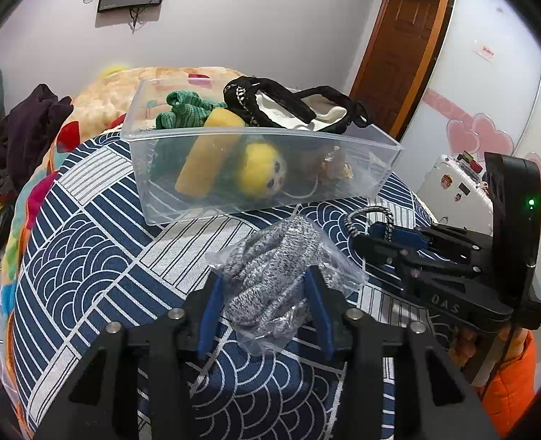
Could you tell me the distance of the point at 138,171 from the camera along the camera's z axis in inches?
4.14

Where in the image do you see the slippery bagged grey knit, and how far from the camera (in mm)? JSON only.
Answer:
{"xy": [269, 268], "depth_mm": 114}

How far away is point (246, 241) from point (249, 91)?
0.11 meters

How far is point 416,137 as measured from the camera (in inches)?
40.52

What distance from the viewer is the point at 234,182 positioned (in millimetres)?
144

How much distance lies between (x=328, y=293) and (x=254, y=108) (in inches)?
5.30

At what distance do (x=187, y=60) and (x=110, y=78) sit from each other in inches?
33.70

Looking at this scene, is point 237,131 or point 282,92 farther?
point 282,92

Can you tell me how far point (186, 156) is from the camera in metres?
0.11

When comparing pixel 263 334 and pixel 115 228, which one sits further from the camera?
pixel 115 228

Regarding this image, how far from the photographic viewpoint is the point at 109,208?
13.8cm

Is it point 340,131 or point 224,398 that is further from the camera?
point 340,131

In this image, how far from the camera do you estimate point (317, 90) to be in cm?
17.8

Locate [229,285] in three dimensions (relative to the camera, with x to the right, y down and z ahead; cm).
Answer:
(-2.2, 3.6, 11.4)

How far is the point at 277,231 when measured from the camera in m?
0.13

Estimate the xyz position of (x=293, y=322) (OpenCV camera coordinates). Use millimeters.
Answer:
(12, 55, 109)

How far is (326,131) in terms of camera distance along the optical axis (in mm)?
163

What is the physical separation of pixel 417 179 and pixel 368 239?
126.2 centimetres
